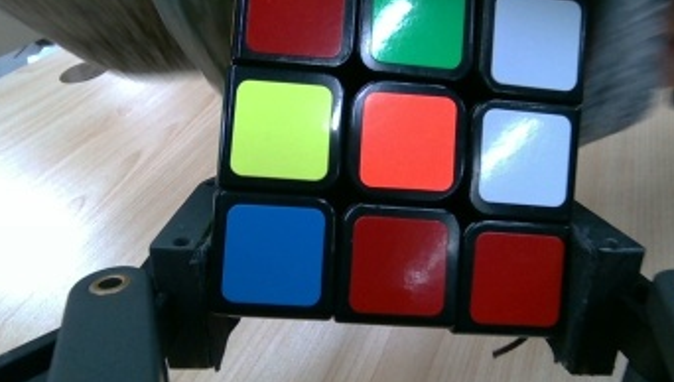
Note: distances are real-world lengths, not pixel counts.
Question: Measure how far the point at (83,136) and the point at (649,227) are from each other. No need to be exact.
Answer: 370 millimetres.

Question: Okay, how far behind the point at (607,339) does the point at (649,227) sit? No need to be exact.
Answer: 137 millimetres.

Question: Give an estimate of the distance between the point at (456,24) and the point at (306,52). No need to be exact.
Answer: 28 millimetres.

Question: Checking: how far is the point at (491,121) from my camera right now? No need to be exact.
Answer: 80 millimetres.

Question: How far from the camera would you say the point at (83,136) is? No need to be exact.
Answer: 322 millimetres.

Question: From where this photo was taken, how far away is the point at (306,52)? No need to be exact.
Answer: 77 millimetres.

Question: Does the point at (456,24) fall at a range of less than 38 millimetres from the camera? (Y/N)
Answer: N.

Question: is the camera less than 110 millimetres away from the point at (168,318)
(Y/N)
Answer: Y.

